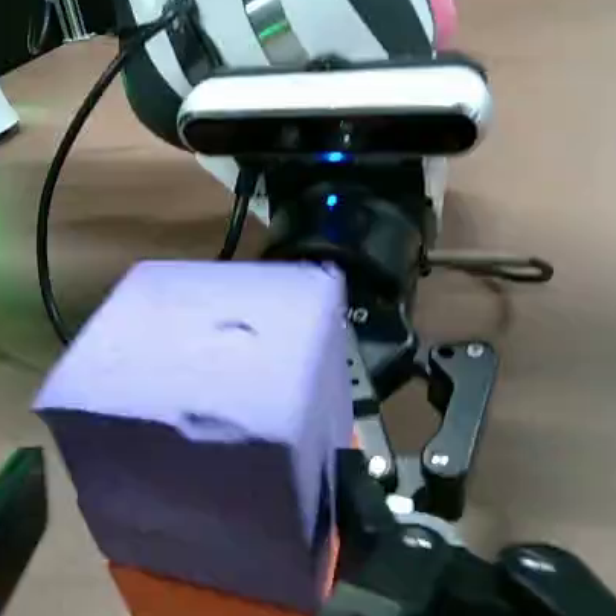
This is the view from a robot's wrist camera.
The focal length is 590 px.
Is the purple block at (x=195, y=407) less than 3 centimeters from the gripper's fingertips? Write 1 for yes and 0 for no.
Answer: 0
